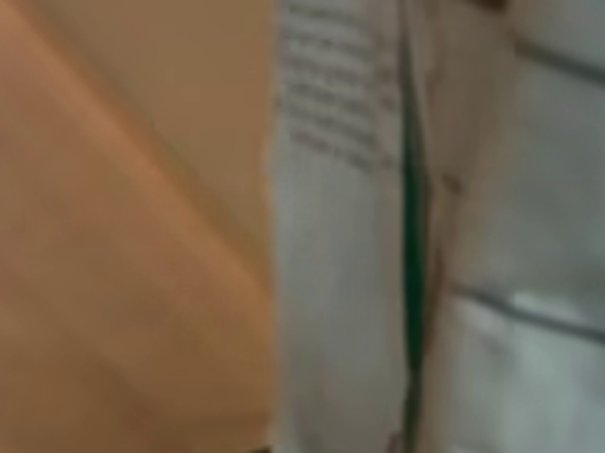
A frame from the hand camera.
> Need depth of the point at (9, 66) from the camera.
[A] 40.2 centimetres
[B] 71.3 centimetres
[A] 40.2 centimetres
> What's the depth to the point at (57, 23)?
[A] 41.5 centimetres
[B] 79.0 centimetres
[A] 41.5 centimetres
> How far off is the point at (57, 57) from whoever took this picture?
[A] 16.0 centimetres
[B] 25.8 centimetres
[C] 67.2 centimetres
[D] 41.6 centimetres
[D] 41.6 centimetres
> Kindly provide the distance between the point at (57, 23) and the point at (57, 57). Use cm.
1.4 centimetres
> Tell me the distance between the camera and the point at (260, 369).
[A] 41.2 centimetres
[B] 8.5 centimetres
[C] 3.9 centimetres
[D] 18.7 centimetres
[A] 41.2 centimetres
> Find the depth of the point at (237, 4).
[A] 19.4 centimetres
[B] 35.7 centimetres
[B] 35.7 centimetres
